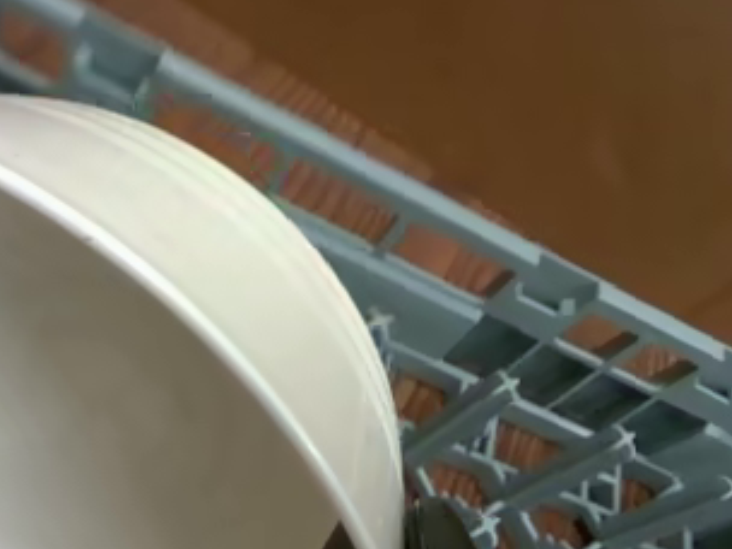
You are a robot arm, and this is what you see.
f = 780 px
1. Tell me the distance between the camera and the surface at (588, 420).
14.1 inches
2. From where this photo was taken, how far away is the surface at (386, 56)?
15.9 inches
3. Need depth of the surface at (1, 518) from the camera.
5.4 inches
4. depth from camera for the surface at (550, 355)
13.2 inches
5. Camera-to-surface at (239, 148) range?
11.4 inches
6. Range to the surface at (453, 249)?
12.0 inches
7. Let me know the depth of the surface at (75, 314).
5.2 inches
